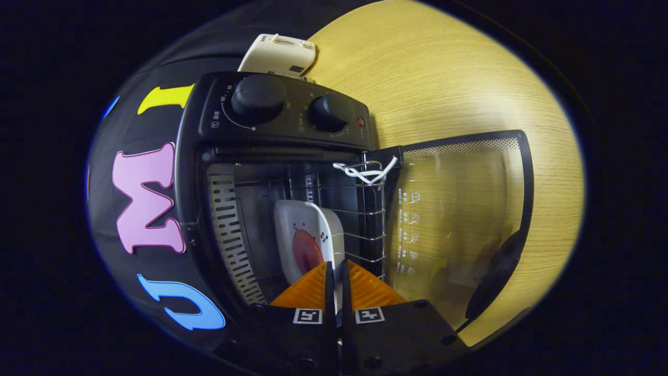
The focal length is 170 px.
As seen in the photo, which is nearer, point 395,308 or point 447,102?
point 395,308

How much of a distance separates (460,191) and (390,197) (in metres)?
0.08

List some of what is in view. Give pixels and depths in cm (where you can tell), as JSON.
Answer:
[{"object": "rack", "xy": [360, 209]}, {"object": "toaster oven", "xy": [282, 156], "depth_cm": 11.4}, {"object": "desk", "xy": [443, 78]}]

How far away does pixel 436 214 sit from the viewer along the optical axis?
5.88 inches

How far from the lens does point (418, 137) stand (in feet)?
0.50

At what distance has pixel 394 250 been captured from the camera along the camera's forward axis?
19.2cm

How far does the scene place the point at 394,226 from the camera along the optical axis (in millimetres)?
190

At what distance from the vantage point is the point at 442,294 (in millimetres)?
139

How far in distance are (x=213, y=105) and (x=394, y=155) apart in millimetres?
145

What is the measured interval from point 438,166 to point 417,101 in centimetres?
8.4

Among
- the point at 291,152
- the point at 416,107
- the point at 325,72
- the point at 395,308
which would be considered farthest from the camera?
the point at 325,72

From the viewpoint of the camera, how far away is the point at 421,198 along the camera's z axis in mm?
161

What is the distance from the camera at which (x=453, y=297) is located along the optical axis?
0.415 feet

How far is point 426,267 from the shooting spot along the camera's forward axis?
0.520 ft

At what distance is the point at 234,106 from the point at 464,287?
10.56 inches

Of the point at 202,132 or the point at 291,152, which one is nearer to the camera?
the point at 202,132

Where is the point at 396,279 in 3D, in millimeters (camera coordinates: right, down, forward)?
(77, 127, 190)

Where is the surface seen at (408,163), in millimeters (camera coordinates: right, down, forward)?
(75, -37, 167)
